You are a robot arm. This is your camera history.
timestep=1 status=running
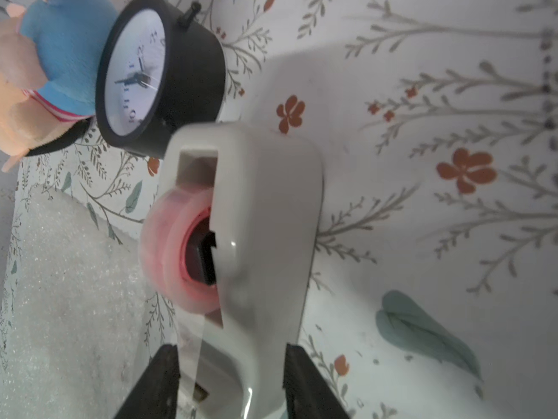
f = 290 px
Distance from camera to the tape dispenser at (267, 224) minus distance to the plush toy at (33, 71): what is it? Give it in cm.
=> My estimate is -4.6 centimetres.
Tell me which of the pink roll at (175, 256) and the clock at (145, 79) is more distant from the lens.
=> The clock.
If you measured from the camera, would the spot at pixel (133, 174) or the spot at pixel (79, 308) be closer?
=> The closer one is the spot at pixel (133, 174).
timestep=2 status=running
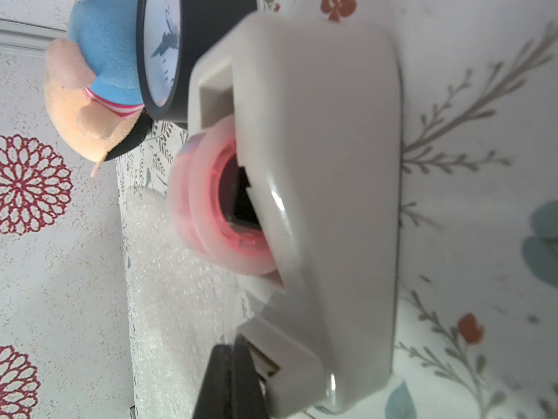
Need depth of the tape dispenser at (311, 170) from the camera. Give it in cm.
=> 7.9 centimetres, roughly.
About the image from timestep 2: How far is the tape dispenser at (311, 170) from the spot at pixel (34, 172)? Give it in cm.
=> 60.3 centimetres
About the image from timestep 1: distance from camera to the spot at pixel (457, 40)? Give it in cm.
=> 11.2 centimetres or so.
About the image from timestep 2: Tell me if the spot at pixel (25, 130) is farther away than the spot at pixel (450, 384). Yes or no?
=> yes
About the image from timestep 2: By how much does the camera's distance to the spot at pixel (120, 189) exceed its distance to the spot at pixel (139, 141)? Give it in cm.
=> About 19.1 centimetres further away.
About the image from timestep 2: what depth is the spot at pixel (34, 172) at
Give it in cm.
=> About 46.1 centimetres from the camera.
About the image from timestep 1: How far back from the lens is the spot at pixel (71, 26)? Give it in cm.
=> I'd estimate 16.2 centimetres.
